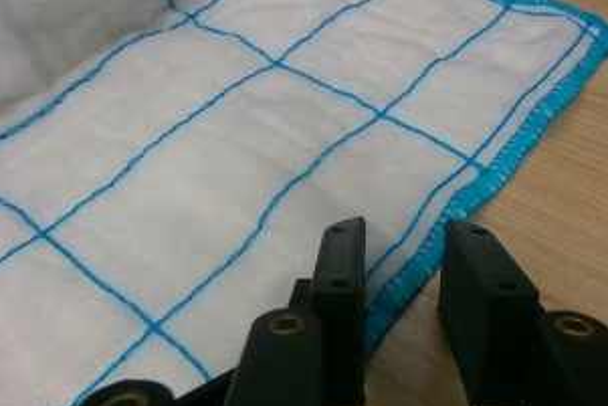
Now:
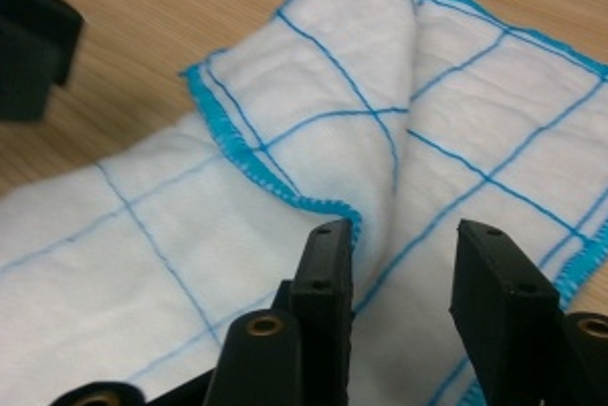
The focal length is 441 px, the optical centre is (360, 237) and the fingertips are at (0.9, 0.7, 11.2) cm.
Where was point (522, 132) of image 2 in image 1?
[418, 65]
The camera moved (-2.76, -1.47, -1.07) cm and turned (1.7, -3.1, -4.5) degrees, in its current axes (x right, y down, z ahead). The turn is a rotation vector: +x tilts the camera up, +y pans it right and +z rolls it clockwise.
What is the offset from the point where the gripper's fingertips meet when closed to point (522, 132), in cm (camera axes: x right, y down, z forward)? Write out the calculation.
Match in image 1: (418, 65)
Lens distortion: small
Without the rotation = (418, 65) rotated by (-1.7, 3.1, 4.5) degrees = (455, 84)
Disparity in x = 455 − 522 = -67 px
Pixels from centre = 455 − 360 = 95 px
Depth = (focal length × move right − pixels from centre × move ahead) ÷ disparity = (441 × (-2.76) − 95 × (-1.07)) ÷ (-67) = (-1217.16 − (-101.65)) ÷ (-67) = -1115.51 ÷ (-67) = 16.6 cm
Right of the camera = (x − centre x) × depth ÷ focal length = (522 − 360) × 16.6 ÷ 441 = 6.1 cm
Down from the camera = (y − centre y) × depth ÷ focal length = (132 − 237) × 16.6 ÷ 441 = -4.0 cm
From the fingertips = (right, down, depth) − fingertips = (6.1, -4.0, 16.6) − (0.9, 0.7, 11.2) = (5.2, -4.7, 5.4) cm
Between the fingers? no
